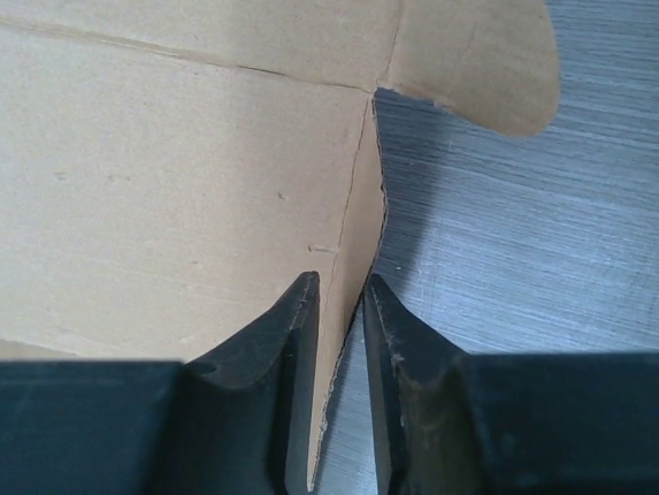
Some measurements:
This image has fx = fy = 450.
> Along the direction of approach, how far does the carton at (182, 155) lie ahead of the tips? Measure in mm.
Approximately 99 millimeters.
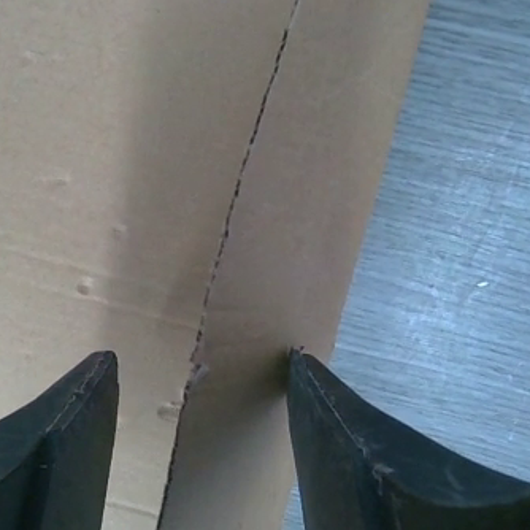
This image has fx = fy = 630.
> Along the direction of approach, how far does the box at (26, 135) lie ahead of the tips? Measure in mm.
Approximately 49 millimeters.
